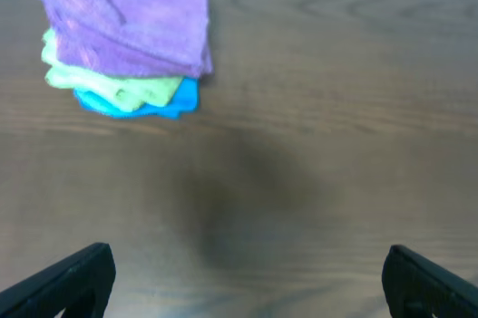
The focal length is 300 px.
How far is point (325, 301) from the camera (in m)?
0.291
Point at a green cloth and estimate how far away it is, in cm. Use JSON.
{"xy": [128, 91], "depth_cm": 31.8}
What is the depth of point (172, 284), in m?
0.280
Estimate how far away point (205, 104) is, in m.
0.377
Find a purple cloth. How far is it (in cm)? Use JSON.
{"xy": [131, 33], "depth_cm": 28.4}
